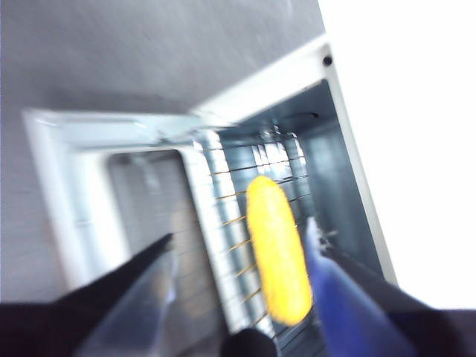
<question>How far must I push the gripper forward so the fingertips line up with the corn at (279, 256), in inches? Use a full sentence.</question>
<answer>The along-axis distance from the fingertips to the corn at (279, 256) works out to 5.7 inches.</answer>
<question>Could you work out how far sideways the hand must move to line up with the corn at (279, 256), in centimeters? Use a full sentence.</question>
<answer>The arm's lateral step to align the jaws with the corn at (279, 256) is 3.3 centimeters to the right.</answer>
